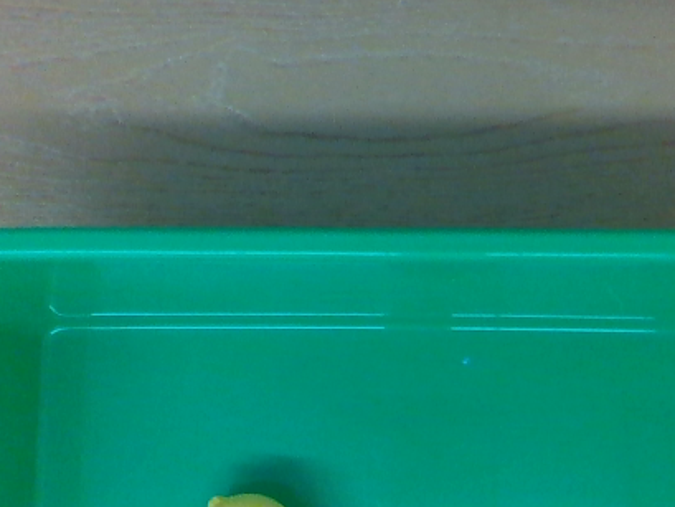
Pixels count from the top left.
1. ok so point (363,365) and the green bin located at (395,255), which one is further away from the camera in this shot
Point (363,365)
2. ok so point (522,78) and point (603,278), which one is further away from the camera in this shot
Point (522,78)
3. Point (302,199) is how far from the camera?
508 mm
4. Tell me the distance from the viewpoint to point (462,147).
503 mm
5. what is distance between the green bin located at (395,255) and point (522,78)
174 mm
6. What's the depth to point (403,440)?
486 mm
7. Measure point (462,147) to point (363,365), straight line.
119 mm
